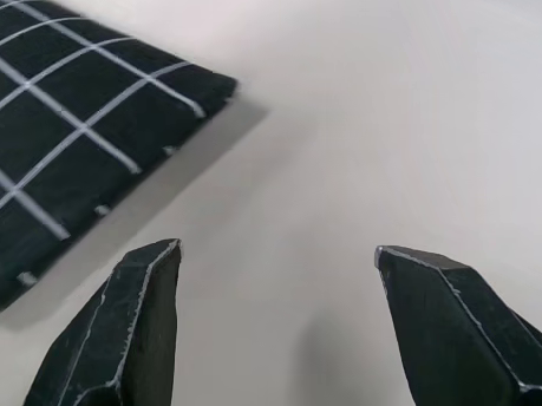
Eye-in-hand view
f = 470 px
### Where along the depth axis is the pouch at column 27, row 148, counting from the camera? Give it in cm.
18.1

### What's the z-distance of the spot at pixel column 111, row 326 from the camera? Give it in cm.
6.4

### How far off is the spot at pixel column 103, row 73 from whoever took this picture? Give it in cm.
20.1

### Could you tell me how far apart the spot at pixel column 93, row 136 and the pouch at column 27, row 148 really are? Give it in cm.
2.8

### Could you figure out which of the spot at pixel column 126, row 382 and the spot at pixel column 267, row 126 is farther away?
spot at pixel column 267, row 126

### Which is closer to where the photo was taken from, the spot at pixel column 87, row 109 or the spot at pixel column 134, row 335?
spot at pixel column 134, row 335

